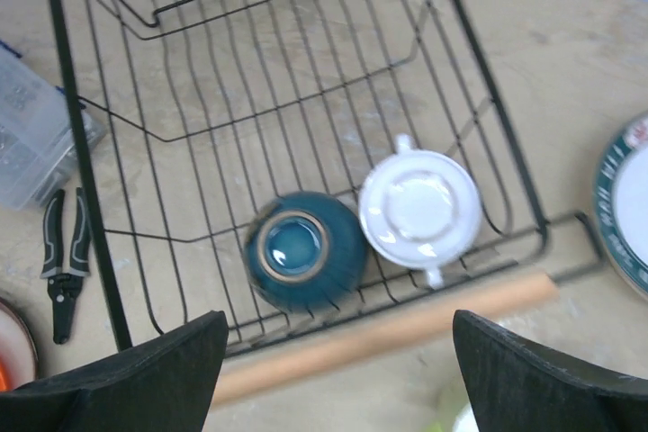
[request] How far does the hand have to reach forward to get level with the bowl at (306, 247)?
[reply] About 14.7 centimeters, forward only.
[request] How much do the fingers need to go left or right to get in line with the bowl at (306, 247)?
[reply] 2.7 centimeters to the left, more or less.
